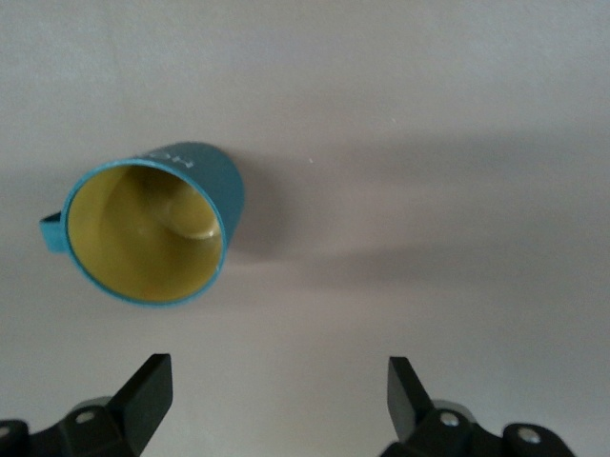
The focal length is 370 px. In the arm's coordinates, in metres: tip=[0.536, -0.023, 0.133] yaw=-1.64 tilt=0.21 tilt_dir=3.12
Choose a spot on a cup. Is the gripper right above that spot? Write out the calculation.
Cup: pixel (145, 224)
Spot straight below the gripper: (289, 250)
Error right in the picture ≈ -0.103 m
Error up in the picture ≈ 0.030 m
Picture right, in the arm's axes = (cos(yaw), sin(yaw)) = (cos(-1.64), sin(-1.64)) = (-0.069, -0.998)
Picture up, in the arm's axes = (-sin(yaw), cos(yaw)) = (0.998, -0.069)
Move = error right × picture right + error up × picture up = -0.103 × (-0.069, -0.998) + 0.030 × (0.998, -0.069) = (0.037, 0.101) m
New position = tip + move = (0.536, -0.023) + (0.037, 0.101) = (0.573, 0.078) m
Length of the move = √(0.037² + 0.101²) = 0.108 m
Lined up (within 0.02 m)? 0.108 ≥ 0.02, so no
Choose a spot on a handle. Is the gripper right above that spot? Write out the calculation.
Handle: pixel (51, 230)
Spot straight below the gripper: (289, 250)
Error right in the picture ≈ -0.128 m
Error up in the picture ≈ 0.046 m
Picture right, in the arm's axes = (cos(yaw), sin(yaw)) = (cos(-1.64), sin(-1.64)) = (-0.069, -0.998)
Picture up, in the arm's axes = (-sin(yaw), cos(yaw)) = (0.998, -0.069)
Move = error right × picture right + error up × picture up = -0.128 × (-0.069, -0.998) + 0.046 × (0.998, -0.069) = (0.055, 0.125) m
New position = tip + move = (0.536, -0.023) + (0.055, 0.125) = (0.591, 0.102) m
Length of the move = √(0.055² + 0.125²) = 0.137 m
Lined up (within 0.02 m)? 0.137 ≥ 0.02, so no
